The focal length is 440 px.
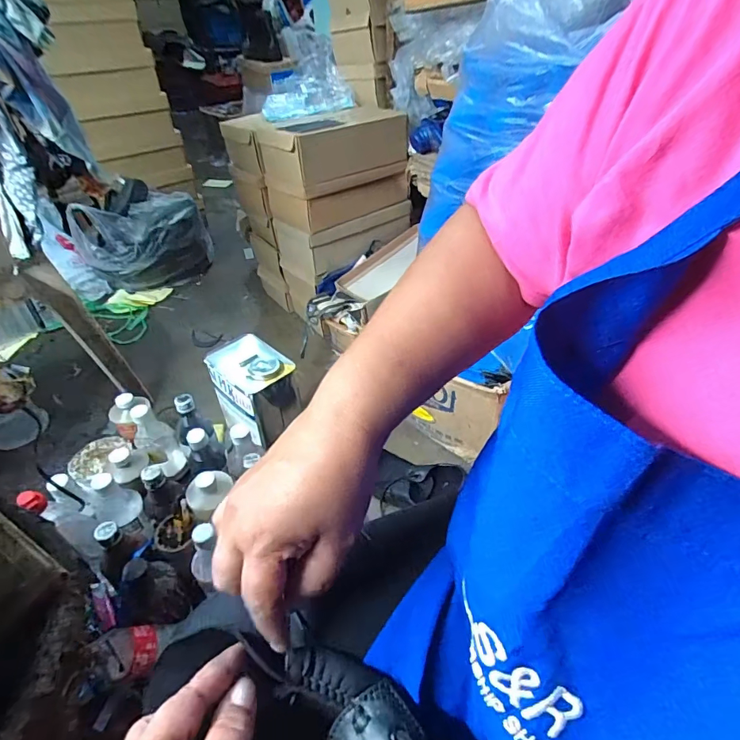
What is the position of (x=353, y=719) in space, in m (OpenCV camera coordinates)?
(-0.009, 0.194, 0.246)

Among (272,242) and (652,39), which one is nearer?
(652,39)

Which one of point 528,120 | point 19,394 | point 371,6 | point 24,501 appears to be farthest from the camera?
point 371,6

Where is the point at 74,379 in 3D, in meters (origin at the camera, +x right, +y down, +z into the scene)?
(-0.734, 0.025, 1.099)

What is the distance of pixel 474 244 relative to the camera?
29.8cm

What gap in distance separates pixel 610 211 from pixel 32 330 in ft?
4.830

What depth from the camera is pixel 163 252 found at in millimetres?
1392

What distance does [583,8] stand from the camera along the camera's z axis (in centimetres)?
61.6

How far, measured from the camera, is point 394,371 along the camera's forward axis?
267mm

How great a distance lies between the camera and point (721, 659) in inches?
4.87

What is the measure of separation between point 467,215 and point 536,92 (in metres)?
0.445

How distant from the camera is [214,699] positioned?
230mm

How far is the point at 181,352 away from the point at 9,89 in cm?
66.5

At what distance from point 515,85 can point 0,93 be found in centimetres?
72.6

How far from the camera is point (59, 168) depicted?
745 millimetres

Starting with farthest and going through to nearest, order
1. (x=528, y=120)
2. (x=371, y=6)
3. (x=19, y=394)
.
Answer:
(x=371, y=6) → (x=528, y=120) → (x=19, y=394)

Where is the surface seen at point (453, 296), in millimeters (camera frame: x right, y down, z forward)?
(54, -48, 288)

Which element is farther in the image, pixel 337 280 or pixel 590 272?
pixel 337 280

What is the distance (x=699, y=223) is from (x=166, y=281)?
148.9cm

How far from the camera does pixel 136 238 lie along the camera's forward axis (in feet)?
4.365

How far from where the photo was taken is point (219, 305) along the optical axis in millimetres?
1453

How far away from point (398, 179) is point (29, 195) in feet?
2.498
